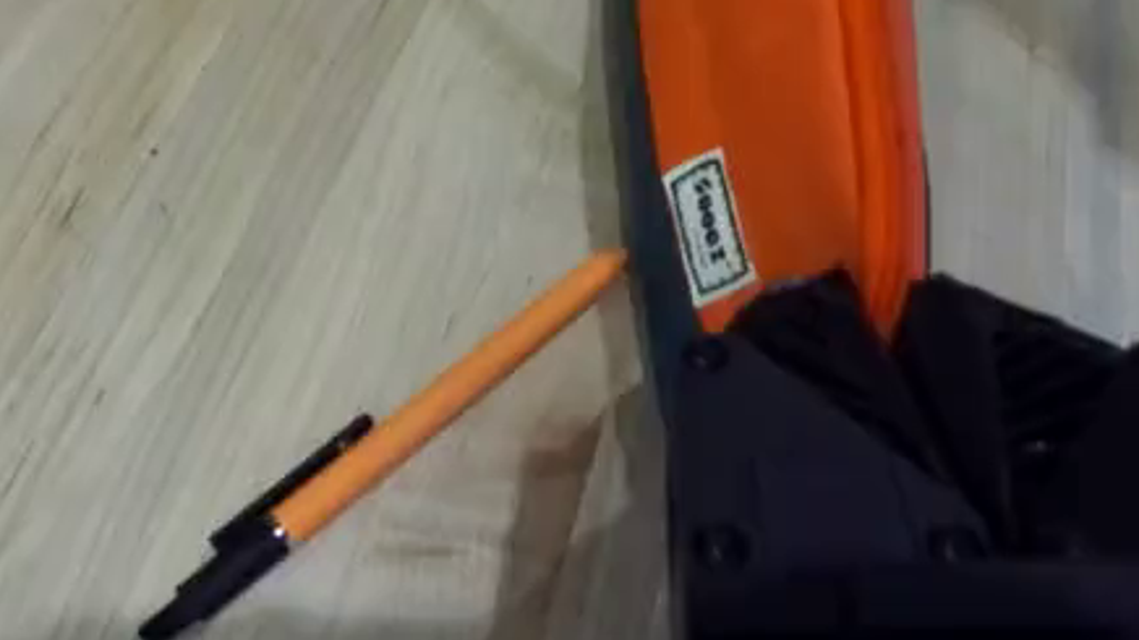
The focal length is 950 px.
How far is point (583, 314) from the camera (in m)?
0.27
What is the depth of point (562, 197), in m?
0.28
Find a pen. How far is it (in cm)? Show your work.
Location: (356, 461)
Endpoints: (139, 634), (616, 251)
Apparent span = √((616 − 139)² + (634 − 251)²) = 612 px
Real span ≈ 14.3 cm
Distance from the camera = focal length × real span / apparent span = 950 × 14.3 / 612 = 22.2 cm
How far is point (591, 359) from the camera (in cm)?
26.0
